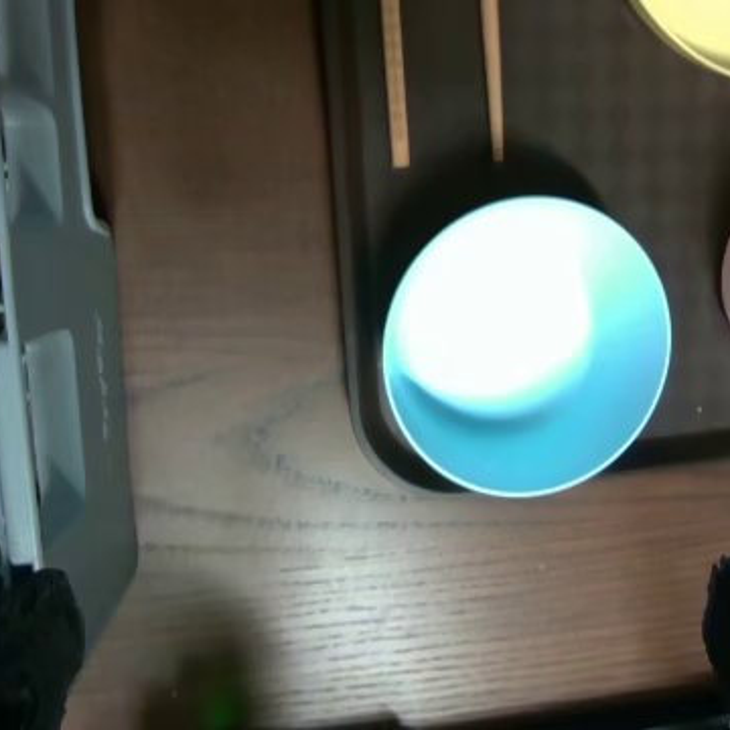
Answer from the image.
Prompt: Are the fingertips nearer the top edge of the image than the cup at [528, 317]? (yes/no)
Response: no

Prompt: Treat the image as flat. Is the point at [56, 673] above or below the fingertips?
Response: below

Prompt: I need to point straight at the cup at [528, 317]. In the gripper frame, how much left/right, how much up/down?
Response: 6.8 cm to the right / 4.0 cm down

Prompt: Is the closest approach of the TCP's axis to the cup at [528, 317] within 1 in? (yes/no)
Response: no

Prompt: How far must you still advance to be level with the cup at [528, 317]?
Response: 20.9 cm

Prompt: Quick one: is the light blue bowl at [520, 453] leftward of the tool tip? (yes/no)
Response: no

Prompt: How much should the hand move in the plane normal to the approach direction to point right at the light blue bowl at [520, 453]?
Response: 6.2 cm to the right / 8.9 cm down

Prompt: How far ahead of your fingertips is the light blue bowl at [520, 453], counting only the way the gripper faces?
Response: 17.3 cm

